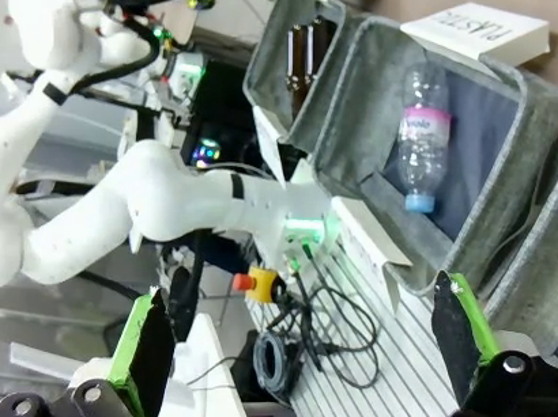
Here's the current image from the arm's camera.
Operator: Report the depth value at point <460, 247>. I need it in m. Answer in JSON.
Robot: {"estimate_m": 0.375}
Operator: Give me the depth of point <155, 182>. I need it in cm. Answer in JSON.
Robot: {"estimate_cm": 80.6}
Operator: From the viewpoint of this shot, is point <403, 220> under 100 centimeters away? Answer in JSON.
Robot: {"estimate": true}
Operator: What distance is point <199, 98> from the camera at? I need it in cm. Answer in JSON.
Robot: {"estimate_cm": 191.5}
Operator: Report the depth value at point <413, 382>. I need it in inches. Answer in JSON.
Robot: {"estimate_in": 25.4}
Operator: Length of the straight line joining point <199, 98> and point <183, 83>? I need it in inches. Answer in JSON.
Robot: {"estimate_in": 3.5}
